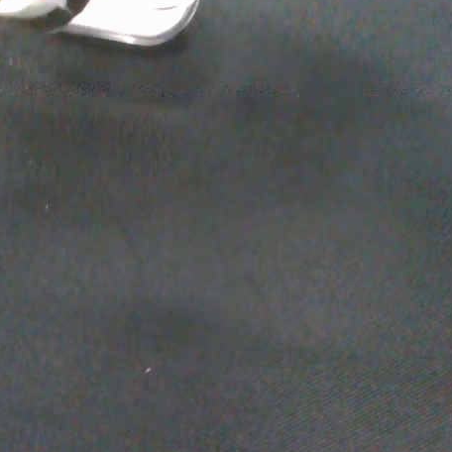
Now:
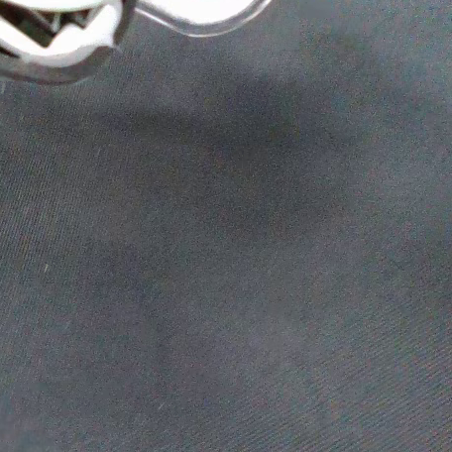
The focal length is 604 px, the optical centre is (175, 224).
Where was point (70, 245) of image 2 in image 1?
[69, 185]
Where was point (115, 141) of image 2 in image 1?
[108, 97]
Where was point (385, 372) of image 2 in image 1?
[328, 289]
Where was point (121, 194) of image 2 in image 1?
[112, 143]
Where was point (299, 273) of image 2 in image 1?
[261, 208]
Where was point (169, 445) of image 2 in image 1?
[146, 344]
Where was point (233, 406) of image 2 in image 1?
[199, 315]
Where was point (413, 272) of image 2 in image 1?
[360, 207]
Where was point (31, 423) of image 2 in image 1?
[36, 326]
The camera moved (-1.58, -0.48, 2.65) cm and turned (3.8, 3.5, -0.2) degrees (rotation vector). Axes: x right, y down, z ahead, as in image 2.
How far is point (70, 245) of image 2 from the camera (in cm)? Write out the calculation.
Match in image 1: (69, 185)
Lens distortion: small
Without the rotation = (69, 185) rotated by (-3.8, -3.5, 0.2) degrees = (31, 224)
Parallax in x = 31 - 70 = -39 px
Pixels from centre = 31 - 175 = -144 px
Depth = (focal length * move right - pixels from centre * move ahead) / parallax = (604 * (-1.58) - (-144) * 2.65) / (-39) = (-954.32 - (-381.6)) / (-39) = -572.72 / (-39) = 14.7 cm
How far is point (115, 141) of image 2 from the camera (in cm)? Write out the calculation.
Match in image 1: (108, 97)
Lens distortion: small
Without the rotation = (108, 97) rotated by (-3.8, -3.5, 0.2) degrees = (72, 137)
Parallax in x = 72 - 115 = -43 px
Pixels from centre = 72 - 175 = -103 px
Depth = (focal length * move right - pixels from centre * move ahead) / parallax = (604 * (-1.58) - (-103) * 2.65) / (-43) = (-954.32 - (-272.95)) / (-43) = -681.37 / (-43) = 15.8 cm
